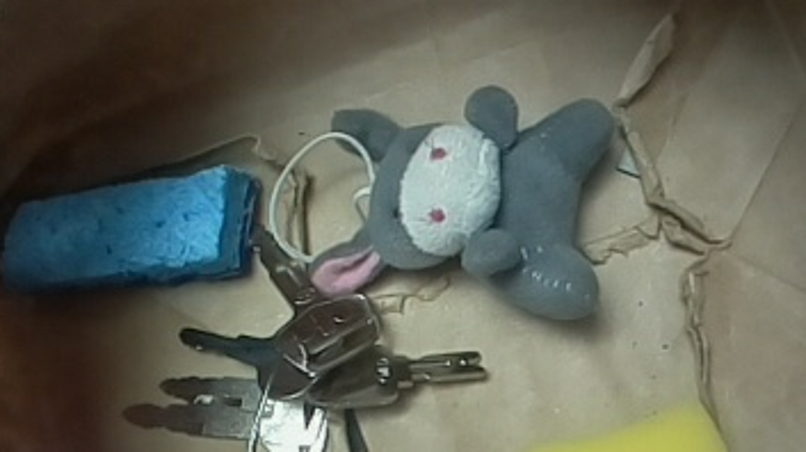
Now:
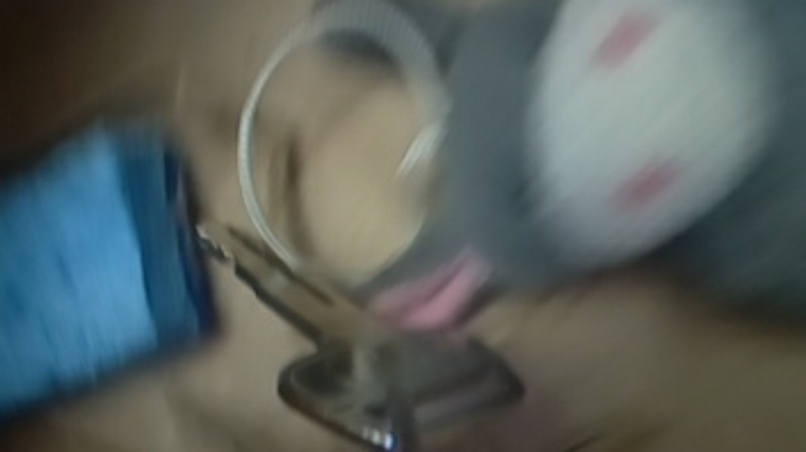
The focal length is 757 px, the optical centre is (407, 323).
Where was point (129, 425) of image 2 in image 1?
[192, 304]
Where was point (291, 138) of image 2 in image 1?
[308, 184]
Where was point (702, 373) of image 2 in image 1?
[494, 345]
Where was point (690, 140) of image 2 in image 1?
[453, 201]
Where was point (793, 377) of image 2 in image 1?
[544, 359]
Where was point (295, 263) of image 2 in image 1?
[296, 242]
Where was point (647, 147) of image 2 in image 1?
[435, 201]
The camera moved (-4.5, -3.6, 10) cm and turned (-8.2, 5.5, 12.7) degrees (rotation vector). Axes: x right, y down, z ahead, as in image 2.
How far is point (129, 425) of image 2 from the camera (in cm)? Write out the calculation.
Same point in image 1: (192, 304)
Lens distortion: small
Corrected for the turn = (192, 304) rotated by (8.2, -5.5, -12.7) degrees = (98, 251)
Shift in y = 251 − 425 = -174 px
Pixels from centre = 251 − 323 = -72 px
Depth = (focal length × move down − pixels from centre × move ahead) ÷ shift = (757 × (-3.6) − (-72) × 10) ÷ (-174) = (-2725.2 − (-720)) ÷ (-174) = -2005.2 ÷ (-174) = 11.5 cm
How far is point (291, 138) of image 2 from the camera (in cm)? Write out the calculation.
Same point in image 1: (308, 184)
Lens distortion: small
Corrected for the turn = (308, 184) rotated by (8.2, -5.5, -12.7) degrees = (186, 100)
Shift in x = 186 − 291 = -105 px
Pixels from centre = 186 − 407 = -221 px
Depth = (focal length × move right − pixels from centre × move ahead) ÷ shift = (757 × (-4.5) − (-221) × 10) ÷ (-105) = (-3406.5 − (-2210)) ÷ (-105) = -1196.5 ÷ (-105) = 11.4 cm
